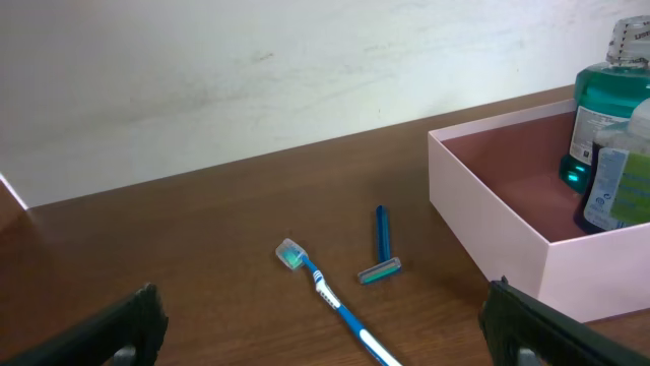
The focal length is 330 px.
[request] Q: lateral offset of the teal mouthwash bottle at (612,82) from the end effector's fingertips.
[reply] 0.257 m to the right
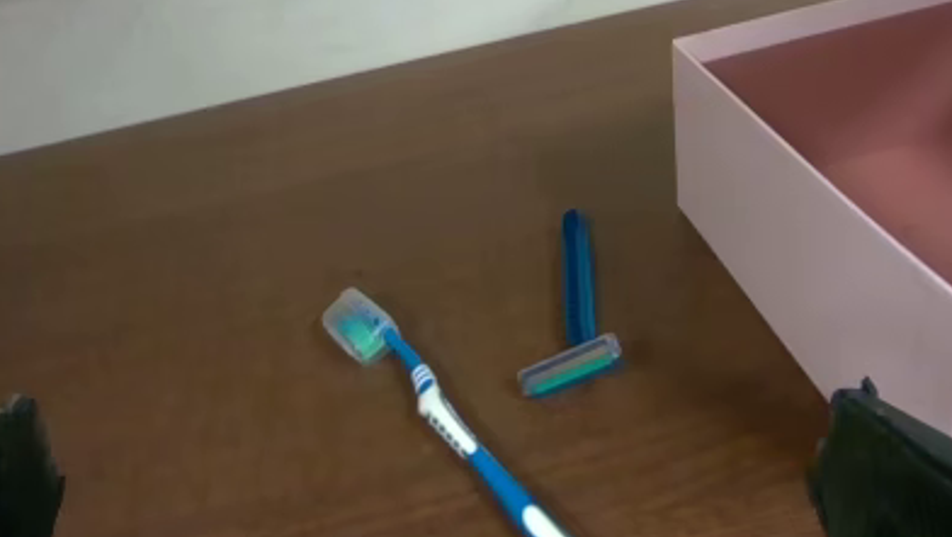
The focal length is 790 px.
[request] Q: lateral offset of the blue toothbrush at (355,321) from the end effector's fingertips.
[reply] 0.039 m to the left
